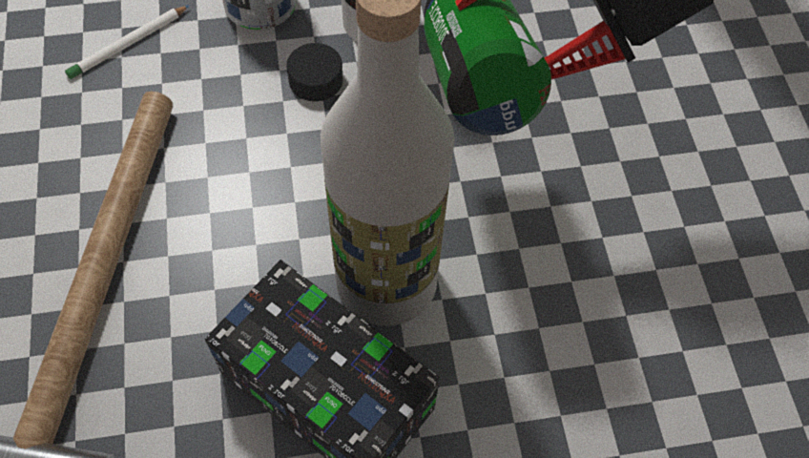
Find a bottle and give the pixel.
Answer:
[386, 171]

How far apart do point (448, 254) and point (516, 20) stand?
0.661 feet

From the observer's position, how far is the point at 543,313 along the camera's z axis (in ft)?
2.14

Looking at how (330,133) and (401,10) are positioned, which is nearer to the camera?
(401,10)

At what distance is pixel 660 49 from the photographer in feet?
2.55

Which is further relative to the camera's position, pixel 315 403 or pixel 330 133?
pixel 315 403

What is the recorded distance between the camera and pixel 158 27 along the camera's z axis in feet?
2.53

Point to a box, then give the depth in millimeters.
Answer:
[322,369], 556 millimeters

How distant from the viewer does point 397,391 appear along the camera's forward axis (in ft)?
1.81

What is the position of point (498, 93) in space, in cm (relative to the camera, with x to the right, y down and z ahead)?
(5.5, -8.0, 52.0)

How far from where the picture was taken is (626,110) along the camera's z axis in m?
0.74

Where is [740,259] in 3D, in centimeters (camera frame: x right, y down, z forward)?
(25.8, 2.3, 67.8)

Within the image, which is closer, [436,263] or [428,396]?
[428,396]

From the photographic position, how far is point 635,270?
67.1 cm

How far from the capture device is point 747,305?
0.66 metres

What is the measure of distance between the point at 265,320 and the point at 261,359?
0.03 meters

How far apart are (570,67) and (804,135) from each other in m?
0.27

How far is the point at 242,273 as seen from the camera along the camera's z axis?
2.175 ft

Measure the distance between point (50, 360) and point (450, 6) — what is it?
35.8cm
